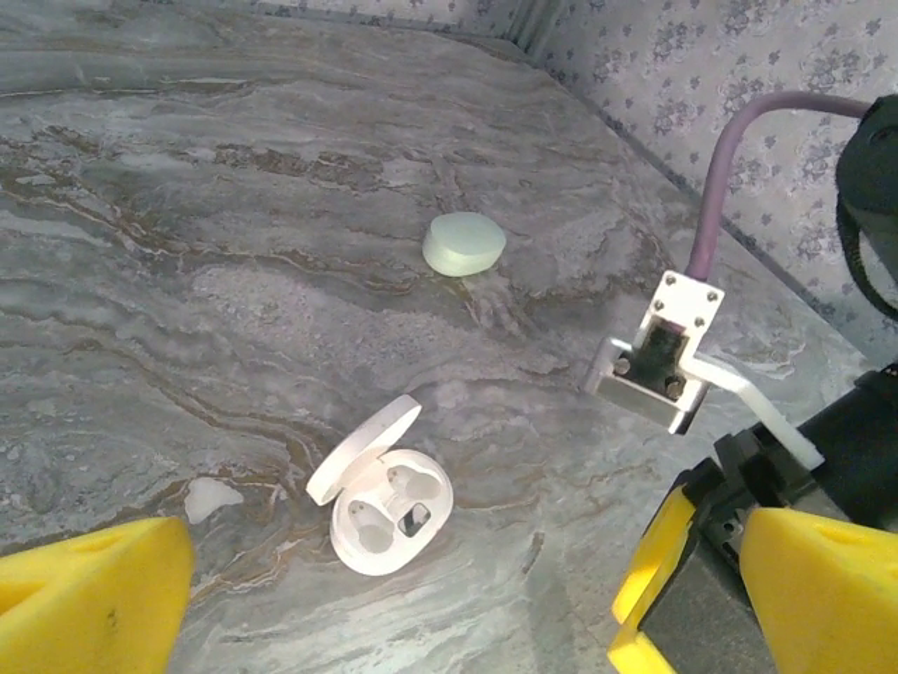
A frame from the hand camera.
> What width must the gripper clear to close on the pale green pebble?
5.6 cm.
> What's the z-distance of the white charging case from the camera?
23.6 cm.
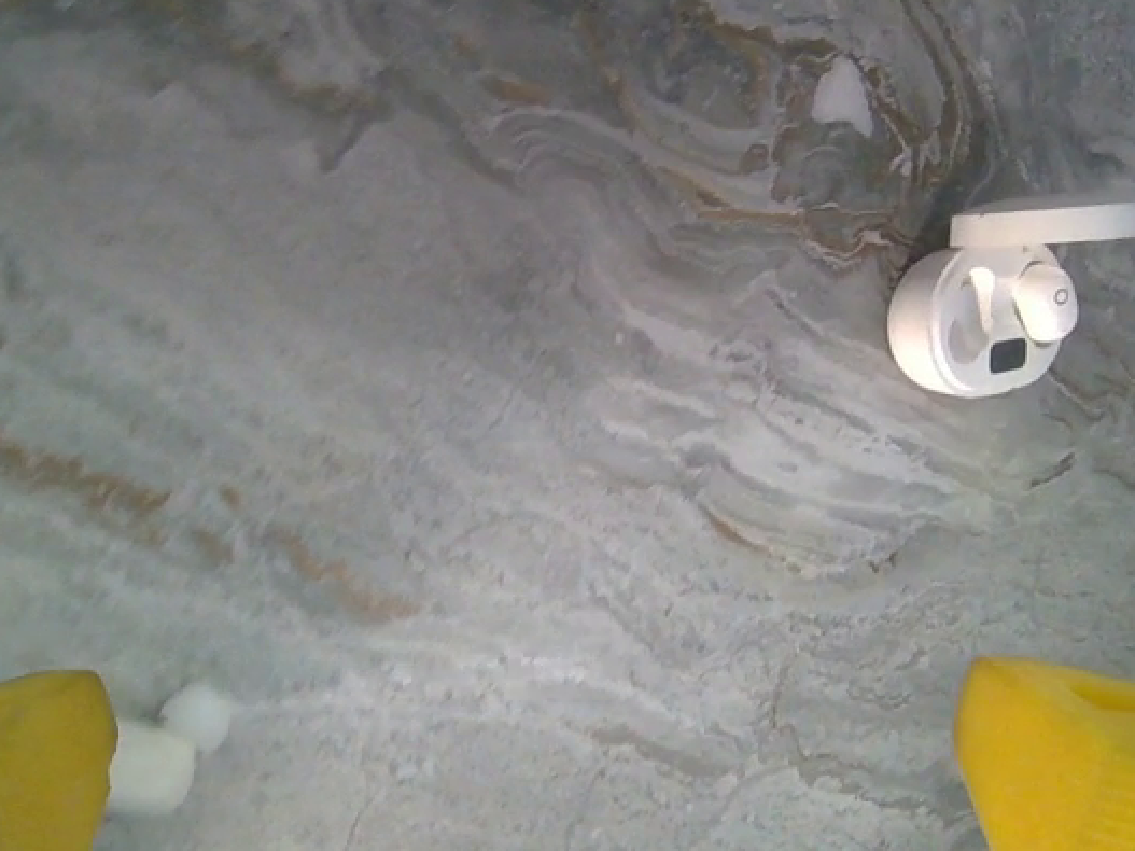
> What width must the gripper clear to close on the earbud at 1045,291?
1.5 cm.
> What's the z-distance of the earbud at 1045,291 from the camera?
22.0 cm.
